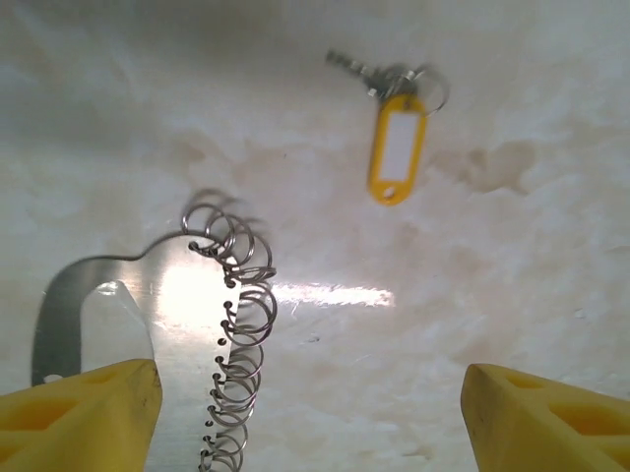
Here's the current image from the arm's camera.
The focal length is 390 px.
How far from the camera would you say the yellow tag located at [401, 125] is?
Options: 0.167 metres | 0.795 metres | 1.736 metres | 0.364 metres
0.167 metres
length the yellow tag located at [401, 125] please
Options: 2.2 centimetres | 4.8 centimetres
4.8 centimetres
